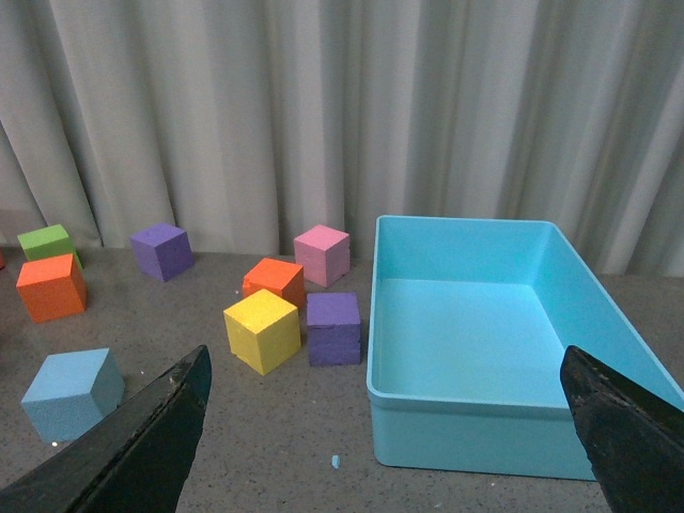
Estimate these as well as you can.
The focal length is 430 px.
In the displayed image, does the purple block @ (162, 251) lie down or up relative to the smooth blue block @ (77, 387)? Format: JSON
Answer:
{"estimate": "up"}
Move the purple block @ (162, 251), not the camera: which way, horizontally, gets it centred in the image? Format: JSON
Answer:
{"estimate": "right"}
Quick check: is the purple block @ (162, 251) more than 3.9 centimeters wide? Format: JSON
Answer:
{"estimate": true}
